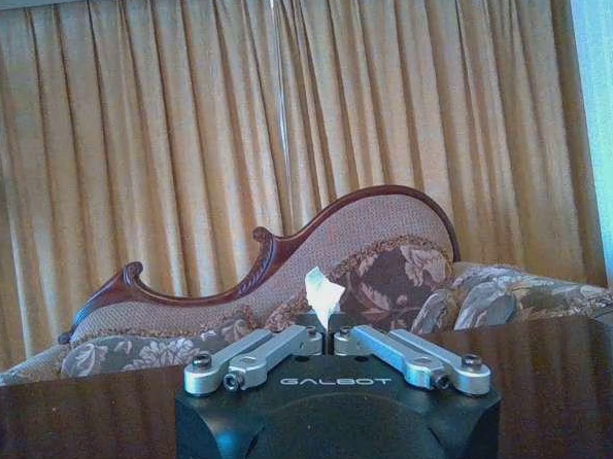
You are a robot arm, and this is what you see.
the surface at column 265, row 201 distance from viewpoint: 2.17m.
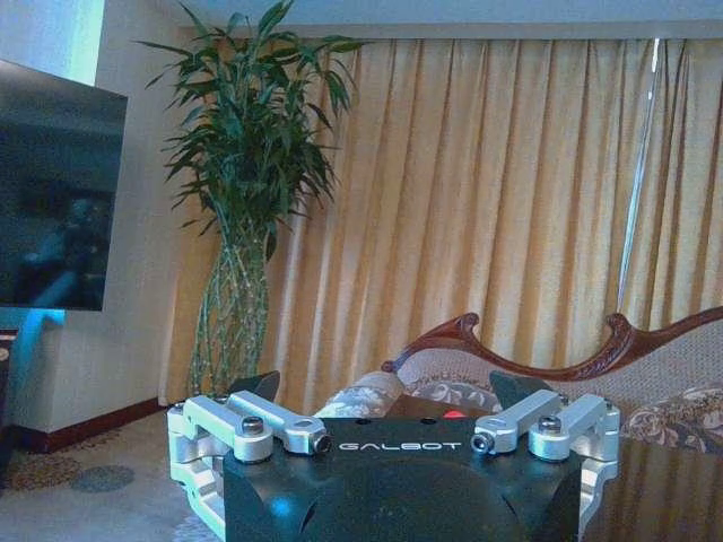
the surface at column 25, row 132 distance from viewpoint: 1.69m.
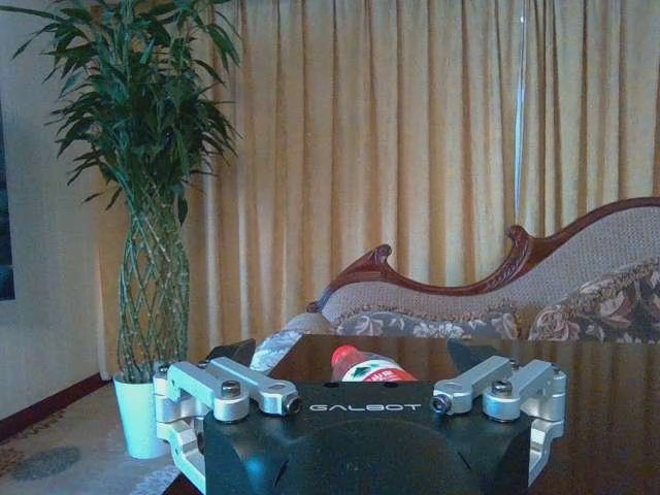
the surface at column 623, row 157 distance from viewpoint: 2.13m.
